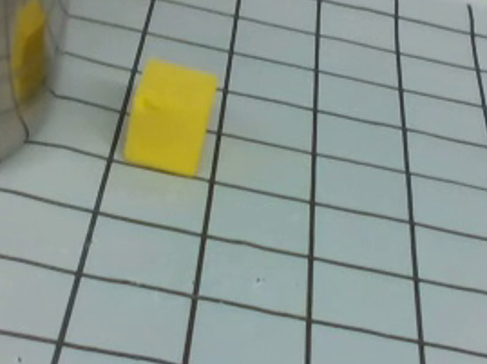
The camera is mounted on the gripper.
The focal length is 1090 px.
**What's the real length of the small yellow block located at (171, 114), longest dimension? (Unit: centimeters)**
5.6

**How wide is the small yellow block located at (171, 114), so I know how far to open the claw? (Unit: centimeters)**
4.0

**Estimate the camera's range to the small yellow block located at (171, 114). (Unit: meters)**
0.569

